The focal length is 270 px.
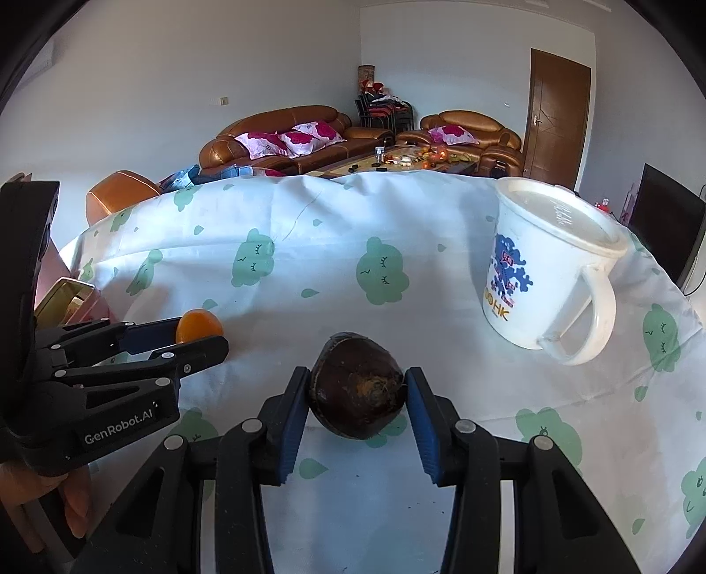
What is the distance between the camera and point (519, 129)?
2617mm

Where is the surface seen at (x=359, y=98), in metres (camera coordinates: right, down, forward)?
(0.050, -3.031, 3.159)

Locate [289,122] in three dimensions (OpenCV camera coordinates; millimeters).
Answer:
(-723, -1950, 2380)

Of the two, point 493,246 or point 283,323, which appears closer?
point 493,246

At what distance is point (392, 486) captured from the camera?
10.8 cm

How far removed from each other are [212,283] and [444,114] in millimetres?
3834

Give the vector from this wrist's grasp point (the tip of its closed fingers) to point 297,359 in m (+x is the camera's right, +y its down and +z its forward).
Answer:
(-0.039, -0.002, 0.039)

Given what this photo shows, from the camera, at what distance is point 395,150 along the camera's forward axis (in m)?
1.866

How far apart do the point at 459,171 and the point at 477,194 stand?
5.484 feet

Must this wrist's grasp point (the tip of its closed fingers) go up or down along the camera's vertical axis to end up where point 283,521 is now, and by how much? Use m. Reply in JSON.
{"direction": "down", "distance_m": 0.066}

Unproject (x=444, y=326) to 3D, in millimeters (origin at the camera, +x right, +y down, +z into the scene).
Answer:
(63, 16, 185)

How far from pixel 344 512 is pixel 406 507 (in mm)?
29

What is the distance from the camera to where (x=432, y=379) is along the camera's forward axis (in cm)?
15.3

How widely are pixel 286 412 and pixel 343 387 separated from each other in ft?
0.087

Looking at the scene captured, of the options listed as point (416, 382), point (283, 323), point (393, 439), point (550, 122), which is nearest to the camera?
point (416, 382)

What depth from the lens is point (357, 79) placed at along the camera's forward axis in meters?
3.170

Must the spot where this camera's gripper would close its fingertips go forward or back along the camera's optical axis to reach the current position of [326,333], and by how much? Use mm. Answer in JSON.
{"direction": "forward", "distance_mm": 54}

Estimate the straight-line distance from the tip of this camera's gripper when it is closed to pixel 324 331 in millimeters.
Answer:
63

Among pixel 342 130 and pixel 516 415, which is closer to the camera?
pixel 516 415

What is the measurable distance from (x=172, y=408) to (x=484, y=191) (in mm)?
295

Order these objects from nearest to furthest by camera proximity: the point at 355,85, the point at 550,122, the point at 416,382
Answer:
the point at 416,382
the point at 550,122
the point at 355,85

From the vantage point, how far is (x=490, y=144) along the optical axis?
2534mm

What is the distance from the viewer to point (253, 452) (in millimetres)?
64

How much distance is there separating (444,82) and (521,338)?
4207 millimetres

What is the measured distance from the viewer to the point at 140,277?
0.240 m

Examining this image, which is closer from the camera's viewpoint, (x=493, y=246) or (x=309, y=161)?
(x=493, y=246)

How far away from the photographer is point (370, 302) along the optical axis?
20.5 centimetres
